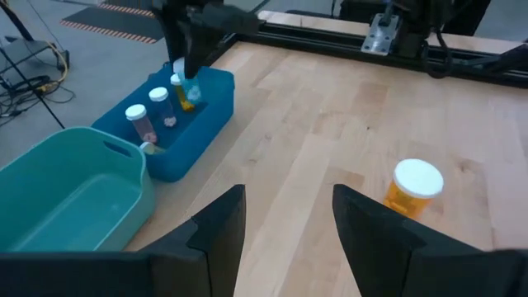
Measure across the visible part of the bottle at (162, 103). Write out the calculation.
True size: about 6.5 cm
Opposite edges: (155, 88), (174, 125)
Apparent size = sqrt((174 - 155)^2 + (125 - 88)^2) = 42 px
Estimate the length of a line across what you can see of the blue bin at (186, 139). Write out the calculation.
True size: about 13.6 cm
Opposite edges: (143, 84), (211, 141)
Apparent size = sqrt((211 - 143)^2 + (141 - 84)^2) = 89 px
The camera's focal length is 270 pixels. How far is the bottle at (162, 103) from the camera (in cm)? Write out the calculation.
Depth = focal length * true size / apparent size = 270 * 6.5 / 42 = 41.8 cm
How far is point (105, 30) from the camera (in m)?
2.736
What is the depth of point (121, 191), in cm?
34.8
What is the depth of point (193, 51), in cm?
31.9
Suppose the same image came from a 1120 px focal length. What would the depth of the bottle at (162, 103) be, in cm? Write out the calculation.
Depth = focal length * true size / apparent size = 1120 * 6.5 / 42 = 173.3 cm
